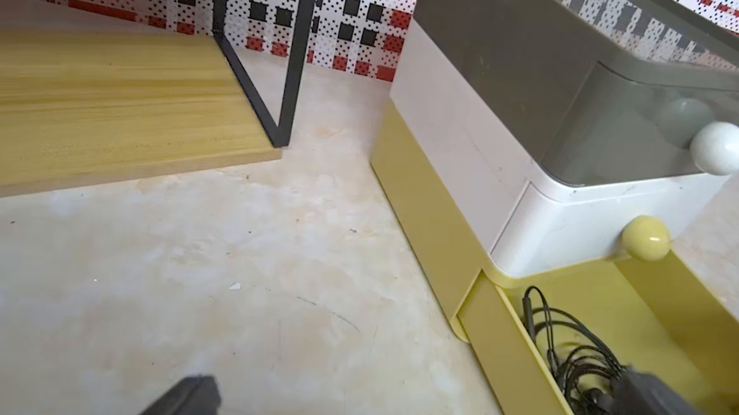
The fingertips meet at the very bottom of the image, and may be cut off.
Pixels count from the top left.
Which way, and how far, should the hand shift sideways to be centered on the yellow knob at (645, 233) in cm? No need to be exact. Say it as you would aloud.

right: fifteen centimetres

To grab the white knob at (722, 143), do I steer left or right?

right

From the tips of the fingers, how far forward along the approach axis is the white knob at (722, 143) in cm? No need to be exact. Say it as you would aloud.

fifteen centimetres

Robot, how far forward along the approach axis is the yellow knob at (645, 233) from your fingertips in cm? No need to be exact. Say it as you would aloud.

sixteen centimetres

